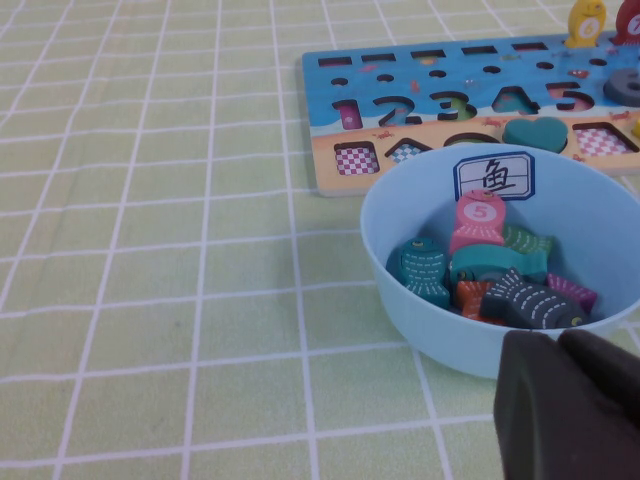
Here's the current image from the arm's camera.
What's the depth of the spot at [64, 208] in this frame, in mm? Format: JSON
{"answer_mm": 407}
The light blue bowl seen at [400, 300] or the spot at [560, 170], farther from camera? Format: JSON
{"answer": "spot at [560, 170]"}
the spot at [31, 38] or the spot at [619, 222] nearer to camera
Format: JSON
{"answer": "spot at [619, 222]"}
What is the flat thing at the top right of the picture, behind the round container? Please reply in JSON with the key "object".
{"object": "puzzle board"}
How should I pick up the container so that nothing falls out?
Hold it by opposite sides of the rim and keep it level as you lift.
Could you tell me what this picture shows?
A light blue bowl of colorful fish-like toy pieces sits on a tiled surface, in front of a wooden number puzzle board and near a dark gripper.
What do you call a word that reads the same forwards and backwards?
It's called a palindrome.
